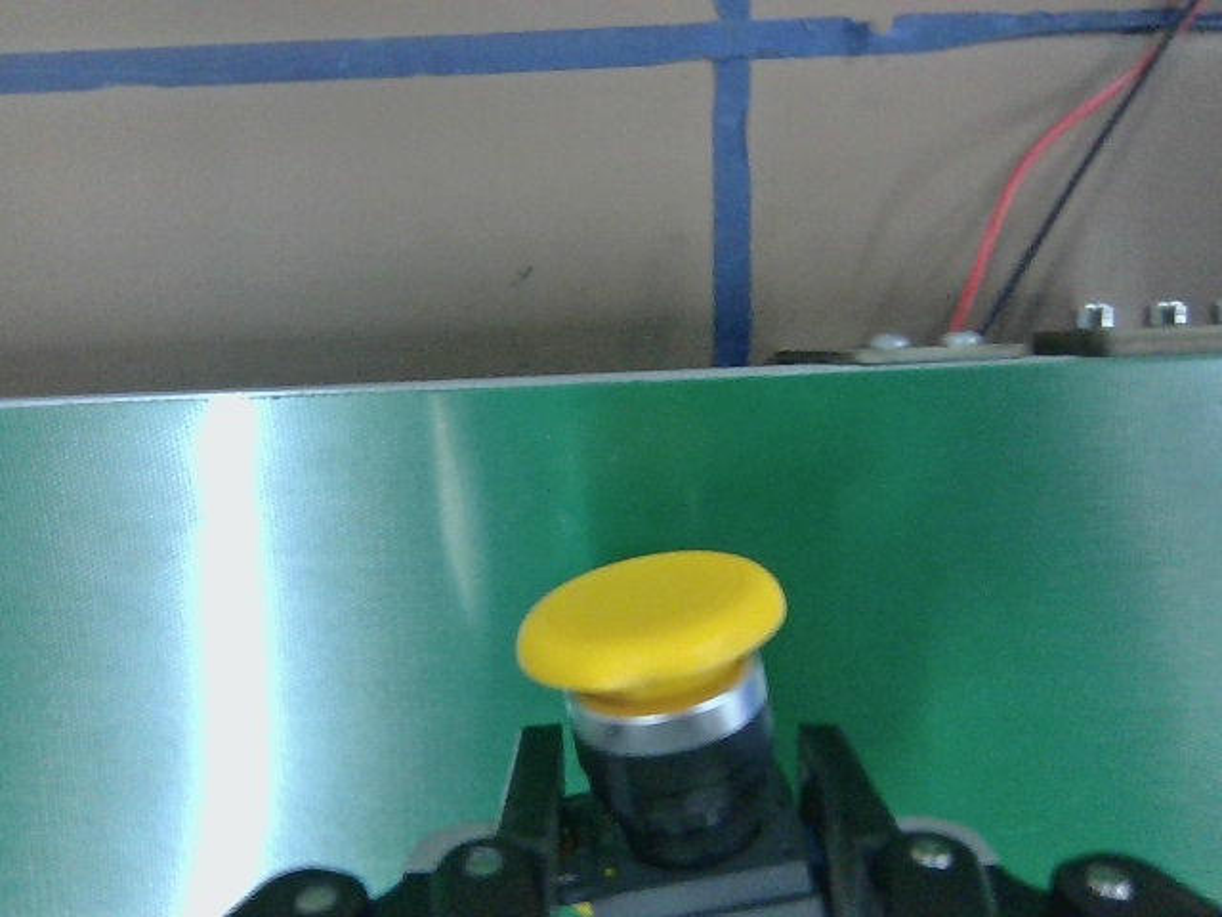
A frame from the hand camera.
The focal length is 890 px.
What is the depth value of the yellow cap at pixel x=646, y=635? Close to 13.0 cm.
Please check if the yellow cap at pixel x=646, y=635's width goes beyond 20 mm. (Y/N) Y
